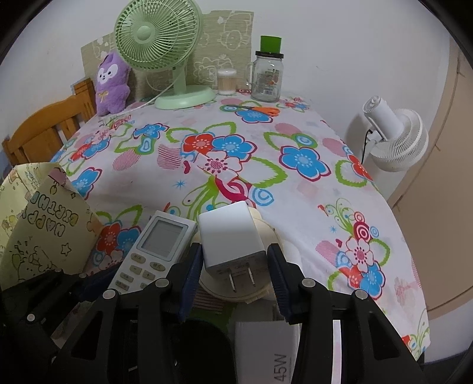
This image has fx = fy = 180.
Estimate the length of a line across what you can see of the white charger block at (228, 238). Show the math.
Real size ≈ 5.1 cm
Opposite edges: (220, 207), (239, 274)
Size in pixels = √((239 - 220)² + (274 - 207)²) = 70 px
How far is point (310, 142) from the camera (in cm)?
29.5
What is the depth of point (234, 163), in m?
0.244
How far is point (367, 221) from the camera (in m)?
0.185
